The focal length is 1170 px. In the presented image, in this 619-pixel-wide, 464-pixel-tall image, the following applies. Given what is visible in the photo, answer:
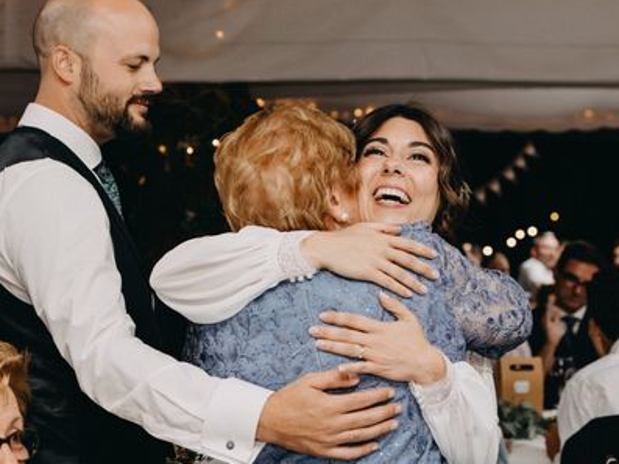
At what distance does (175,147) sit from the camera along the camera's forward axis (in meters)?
4.55

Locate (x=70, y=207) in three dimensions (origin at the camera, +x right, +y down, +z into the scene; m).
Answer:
(-0.41, -0.04, 2.01)

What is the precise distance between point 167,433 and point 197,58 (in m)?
1.93

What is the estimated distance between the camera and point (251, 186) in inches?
70.2

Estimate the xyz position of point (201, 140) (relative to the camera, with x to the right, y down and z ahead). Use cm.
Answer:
(-42, -35, 454)

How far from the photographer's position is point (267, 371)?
68.5 inches

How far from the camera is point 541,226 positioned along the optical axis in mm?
12284

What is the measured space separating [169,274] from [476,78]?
195 cm

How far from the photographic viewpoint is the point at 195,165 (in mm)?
4476

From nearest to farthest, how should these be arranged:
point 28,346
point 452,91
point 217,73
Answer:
point 28,346 < point 217,73 < point 452,91

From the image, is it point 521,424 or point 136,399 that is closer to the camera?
point 136,399

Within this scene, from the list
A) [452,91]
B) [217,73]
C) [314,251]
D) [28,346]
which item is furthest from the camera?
[452,91]

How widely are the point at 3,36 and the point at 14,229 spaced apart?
1633mm

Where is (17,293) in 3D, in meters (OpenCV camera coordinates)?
(-0.52, 0.11, 2.08)

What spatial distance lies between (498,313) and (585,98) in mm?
2951

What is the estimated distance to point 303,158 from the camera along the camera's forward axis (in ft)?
5.83

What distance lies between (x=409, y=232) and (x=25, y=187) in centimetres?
68

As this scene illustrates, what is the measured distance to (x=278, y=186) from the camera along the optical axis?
1777 millimetres

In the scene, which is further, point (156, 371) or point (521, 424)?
point (521, 424)

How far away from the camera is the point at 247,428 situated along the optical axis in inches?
67.8

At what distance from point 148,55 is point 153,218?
2350mm

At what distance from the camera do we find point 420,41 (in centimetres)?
348

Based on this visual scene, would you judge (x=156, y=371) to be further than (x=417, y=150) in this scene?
No
